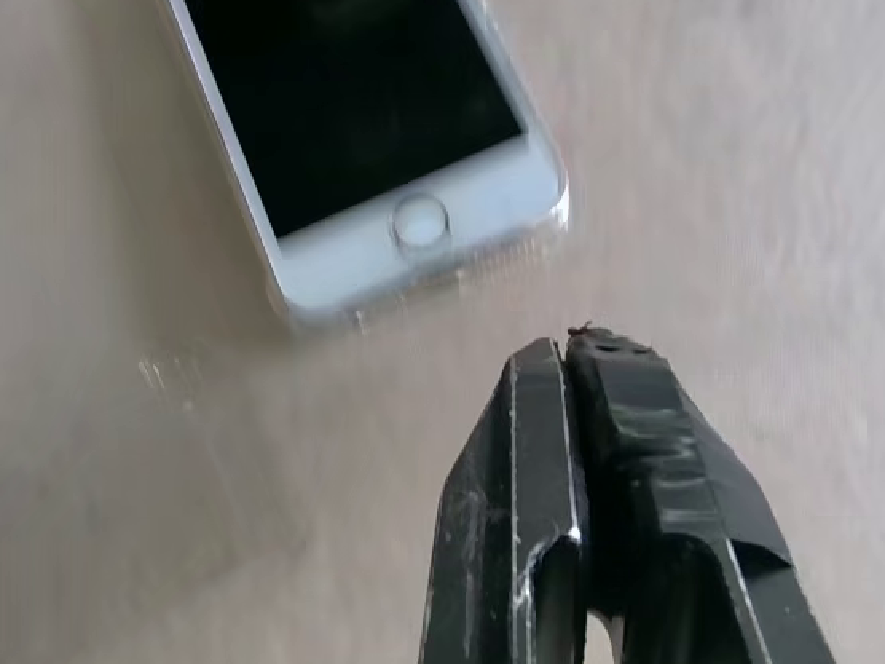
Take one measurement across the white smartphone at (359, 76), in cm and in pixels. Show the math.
Physical size ≈ 5.6 cm
Edge pixels: (217, 130), (491, 26)
Size in the image = √((491 - 217)² + (130 - 26)²) = 293 px
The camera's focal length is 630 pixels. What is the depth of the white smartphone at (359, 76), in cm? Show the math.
Distance from the camera = focal length · physical size / size in the image = 630 · 5.6 / 293 = 12.0 cm
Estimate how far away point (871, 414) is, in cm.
12.3
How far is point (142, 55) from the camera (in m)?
0.126
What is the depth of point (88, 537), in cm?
11.2
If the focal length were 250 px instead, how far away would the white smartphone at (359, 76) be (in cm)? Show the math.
Distance from the camera = focal length · physical size / size in the image = 250 · 5.6 / 293 = 4.8 cm
